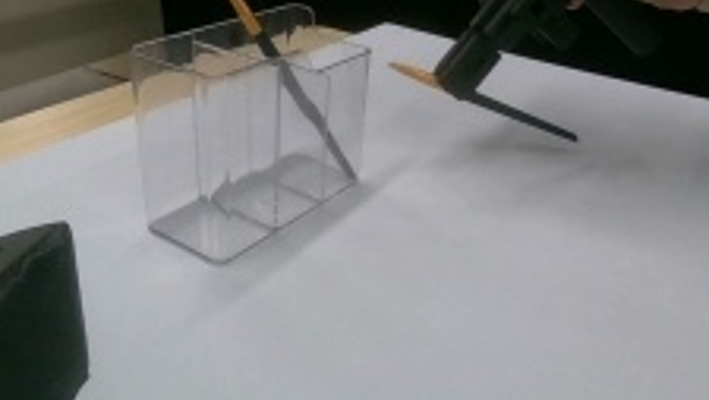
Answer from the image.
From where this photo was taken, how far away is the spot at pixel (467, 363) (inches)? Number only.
12
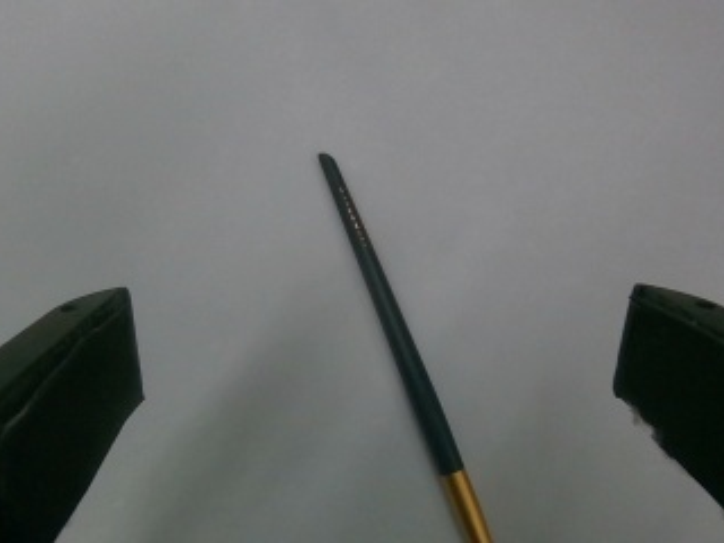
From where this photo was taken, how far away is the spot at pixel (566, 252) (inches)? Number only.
7
